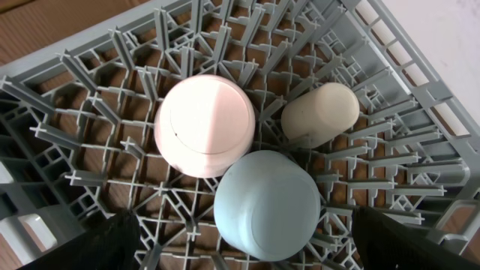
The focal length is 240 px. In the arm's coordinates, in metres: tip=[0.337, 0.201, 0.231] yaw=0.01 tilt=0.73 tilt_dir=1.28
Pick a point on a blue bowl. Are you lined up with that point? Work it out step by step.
Blue bowl: at (268, 202)
Where the gripper would land if lowered vertically: (195, 201)
Offset right in the picture ≈ 0.062 m
Offset up in the picture ≈ 0.001 m
Picture right, in the arm's axes = (cos(yaw), sin(yaw)) = (cos(0.01), sin(0.01)) = (1.000, 0.010)
Picture up, in the arm's axes = (-sin(yaw), cos(yaw)) = (-0.010, 1.000)
Move = offset right × picture right + offset up × picture up = 0.062 × (1.000, 0.010) + 0.001 × (-0.010, 1.000) = (0.062, 0.002) m
Target = tip + move = (0.337, 0.201) + (0.062, 0.002) = (0.399, 0.203) m
Distance to move = √(0.062² + 0.002²) = 0.062 m
Lined up (within 0.02 m)? 0.062 ≥ 0.02, so no
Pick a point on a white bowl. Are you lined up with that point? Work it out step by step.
White bowl: at (204, 124)
Where the gripper would land if lowered vertically: (195, 201)
Offset right in the picture ≈ -0.001 m
Offset up in the picture ≈ 0.079 m
Picture right, in the arm's axes = (cos(yaw), sin(yaw)) = (cos(0.01), sin(0.01)) = (1.000, 0.010)
Picture up, in the arm's axes = (-sin(yaw), cos(yaw)) = (-0.010, 1.000)
Move = offset right × picture right + offset up × picture up = -0.001 × (1.000, 0.010) + 0.079 × (-0.010, 1.000) = (-0.002, 0.079) m
Target = tip + move = (0.337, 0.201) + (-0.002, 0.079) = (0.335, 0.280) m
Distance to move = √((-0.002)² + 0.079²) = 0.079 m
Lined up (within 0.02 m)? 0.079 ≥ 0.02, so no
